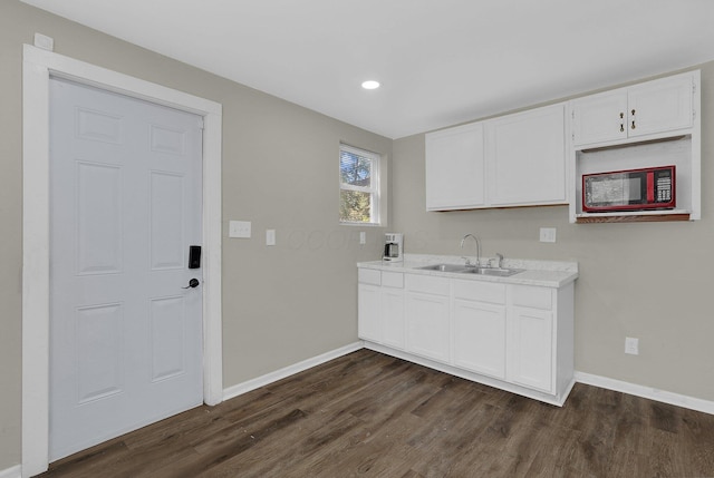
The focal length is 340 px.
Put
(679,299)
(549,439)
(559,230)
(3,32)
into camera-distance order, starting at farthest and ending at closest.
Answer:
(559,230)
(679,299)
(549,439)
(3,32)

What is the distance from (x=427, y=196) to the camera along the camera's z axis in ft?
11.6

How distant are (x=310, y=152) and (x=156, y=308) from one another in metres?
1.83

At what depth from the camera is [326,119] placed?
3.38 metres

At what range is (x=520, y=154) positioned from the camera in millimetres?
2895

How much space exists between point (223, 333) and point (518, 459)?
209cm

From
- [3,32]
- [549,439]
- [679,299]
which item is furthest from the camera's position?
[679,299]

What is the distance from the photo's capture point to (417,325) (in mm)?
3201

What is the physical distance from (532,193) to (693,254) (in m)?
1.12

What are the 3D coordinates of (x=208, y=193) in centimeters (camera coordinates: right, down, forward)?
(-109, -33, 248)

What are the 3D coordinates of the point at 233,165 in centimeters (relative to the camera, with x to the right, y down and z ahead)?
(-95, -57, 263)

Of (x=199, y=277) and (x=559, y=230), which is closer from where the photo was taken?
(x=199, y=277)

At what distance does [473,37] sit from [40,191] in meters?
2.58

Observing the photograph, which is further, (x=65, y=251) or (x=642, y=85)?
(x=642, y=85)

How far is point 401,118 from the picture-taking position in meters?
3.46

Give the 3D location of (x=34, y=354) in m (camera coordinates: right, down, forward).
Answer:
(-1.69, 0.61, 1.78)

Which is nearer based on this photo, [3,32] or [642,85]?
[3,32]

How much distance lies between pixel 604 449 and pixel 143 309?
294 cm

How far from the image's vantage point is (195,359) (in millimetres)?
2482

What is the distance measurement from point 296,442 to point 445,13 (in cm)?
262

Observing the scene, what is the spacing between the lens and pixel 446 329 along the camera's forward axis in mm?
2998

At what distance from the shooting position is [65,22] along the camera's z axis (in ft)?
6.19

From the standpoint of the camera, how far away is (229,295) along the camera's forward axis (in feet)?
8.54
